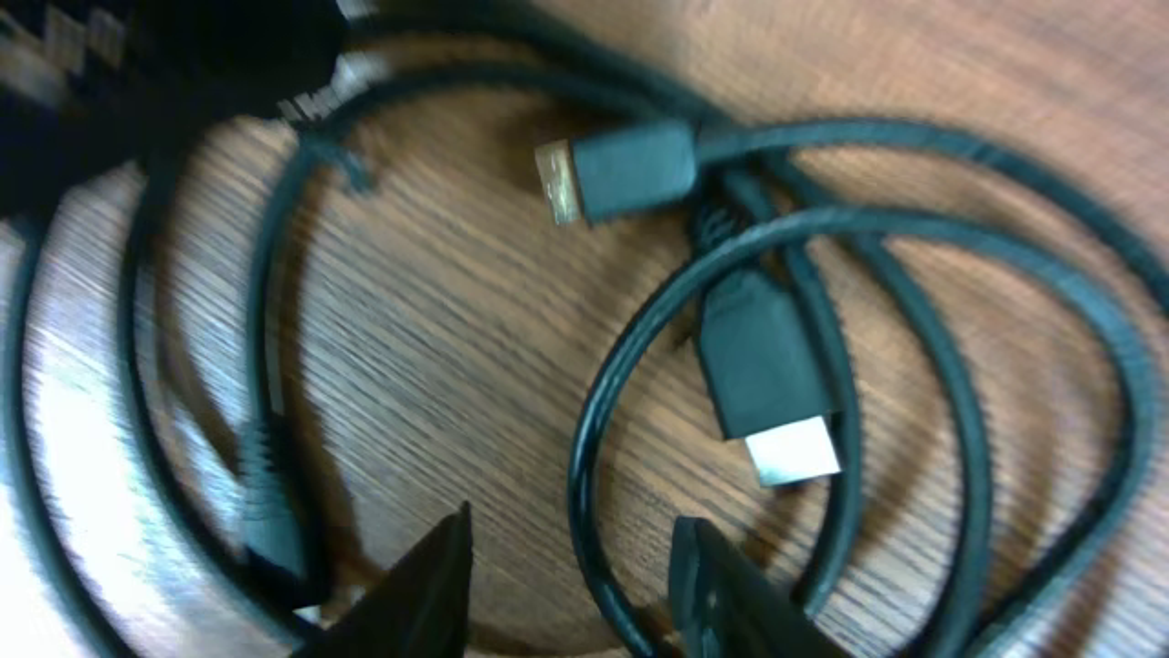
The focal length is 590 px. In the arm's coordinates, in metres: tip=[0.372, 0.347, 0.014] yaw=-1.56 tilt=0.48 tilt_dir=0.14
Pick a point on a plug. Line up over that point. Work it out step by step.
Plug: pixel (769, 390)
Where the gripper would land: (584, 514)
Gap right in the image ≈ 0.033 m
Gap up in the image ≈ 0.025 m
Image right, in the arm's axes = (cos(yaw), sin(yaw)) = (cos(-1.56), sin(-1.56)) = (0.011, -1.000)
Image up, in the arm's axes = (-sin(yaw), cos(yaw)) = (1.000, 0.011)
Move = gap right * image right + gap up * image up = 0.033 * (0.011, -1.000) + 0.025 * (1.000, 0.011) = (0.025, -0.033) m
Target = tip + move = (0.372, 0.347) + (0.025, -0.033) = (0.397, 0.314) m
Length of the move = sqrt(0.025^2 + (-0.033)^2) = 0.041 m
Lined up already (within 0.02 m)? 0.041 >= 0.02, so no
